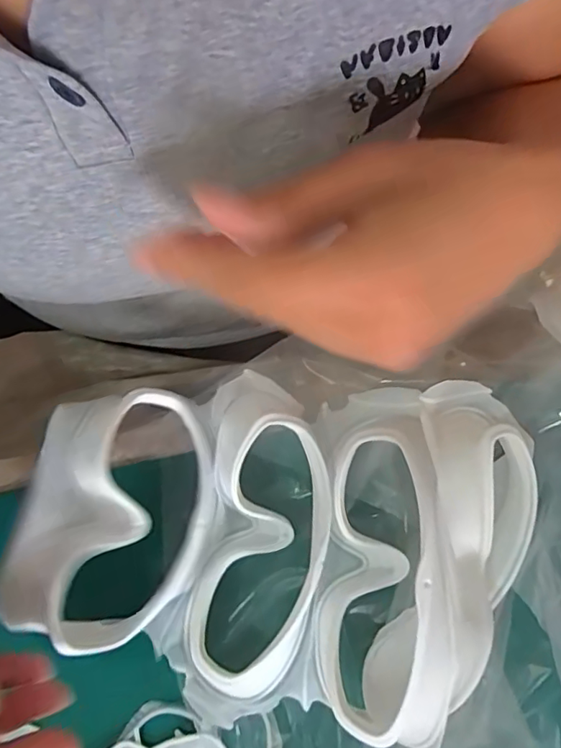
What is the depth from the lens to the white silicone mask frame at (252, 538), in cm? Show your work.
Edges: (282, 388), (212, 724)
True size across the view ~ 17.4 cm
Apparent size = sqrt((282 - 212)**2 + (724 - 388)**2) = 343 px
Focal length ~ 530 px
Depth = focal length * true size / apparent size = 530 * 17.4 / 343 = 26.9 cm
